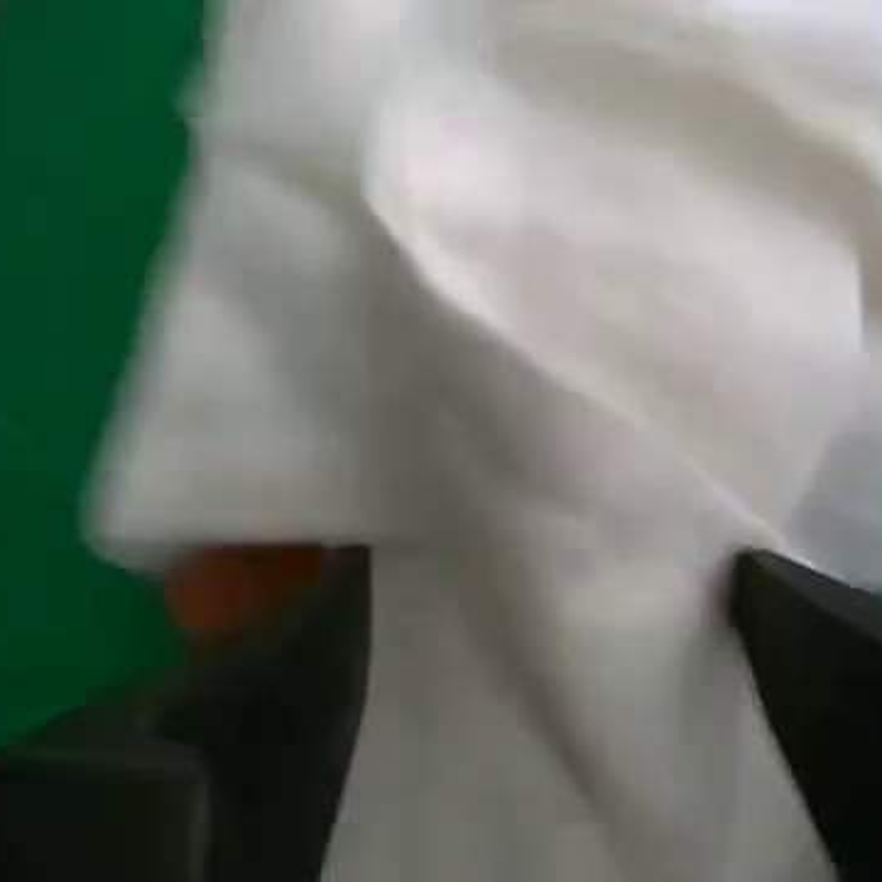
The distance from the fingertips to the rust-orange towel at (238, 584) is 1.9 inches.
